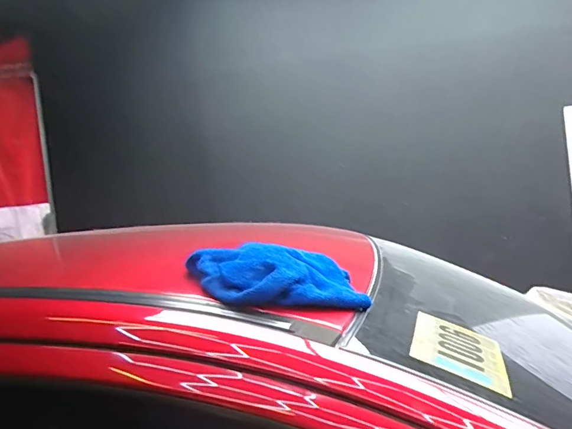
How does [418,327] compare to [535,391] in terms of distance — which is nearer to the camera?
[535,391]

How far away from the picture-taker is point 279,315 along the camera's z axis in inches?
19.29

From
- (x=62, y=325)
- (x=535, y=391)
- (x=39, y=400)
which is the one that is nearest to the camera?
(x=535, y=391)

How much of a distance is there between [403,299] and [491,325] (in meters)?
0.130

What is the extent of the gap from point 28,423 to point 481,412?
24.52 inches

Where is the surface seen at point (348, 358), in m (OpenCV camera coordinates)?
(0.062, 0.143, 0.433)

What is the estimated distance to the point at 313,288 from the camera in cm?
51.8

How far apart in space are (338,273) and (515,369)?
23.2cm

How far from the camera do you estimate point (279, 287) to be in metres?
0.500

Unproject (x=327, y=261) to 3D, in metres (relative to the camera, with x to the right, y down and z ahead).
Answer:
(0.059, 0.066, 0.617)

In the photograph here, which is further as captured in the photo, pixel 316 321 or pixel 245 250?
pixel 245 250

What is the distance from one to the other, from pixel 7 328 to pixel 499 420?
0.537 m

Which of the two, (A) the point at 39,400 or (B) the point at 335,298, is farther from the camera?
(A) the point at 39,400

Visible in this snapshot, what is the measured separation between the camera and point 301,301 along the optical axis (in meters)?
0.503

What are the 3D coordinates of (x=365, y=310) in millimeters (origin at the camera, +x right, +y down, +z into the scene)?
(97, 117, 532)

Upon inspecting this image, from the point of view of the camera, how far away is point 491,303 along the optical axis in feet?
2.439

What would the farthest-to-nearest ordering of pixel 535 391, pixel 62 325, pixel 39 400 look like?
pixel 39 400
pixel 62 325
pixel 535 391

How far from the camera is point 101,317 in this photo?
50.1cm

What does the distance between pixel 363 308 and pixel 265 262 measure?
0.132 m

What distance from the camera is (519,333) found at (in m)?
0.616

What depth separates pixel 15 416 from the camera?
24.65 inches

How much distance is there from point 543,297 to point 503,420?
1.363 m

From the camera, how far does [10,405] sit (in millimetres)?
610
